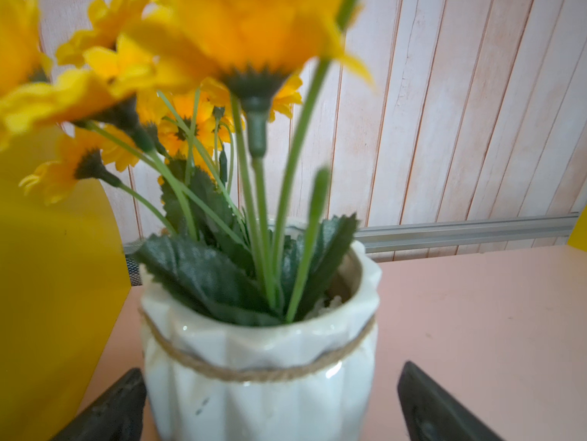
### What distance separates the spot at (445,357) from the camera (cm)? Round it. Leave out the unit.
16

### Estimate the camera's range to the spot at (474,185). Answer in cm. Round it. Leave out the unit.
49

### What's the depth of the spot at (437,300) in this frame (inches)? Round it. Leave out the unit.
8

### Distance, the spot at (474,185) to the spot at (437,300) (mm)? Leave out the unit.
360

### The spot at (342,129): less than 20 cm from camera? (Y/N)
N

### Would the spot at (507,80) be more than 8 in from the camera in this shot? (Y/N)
Y

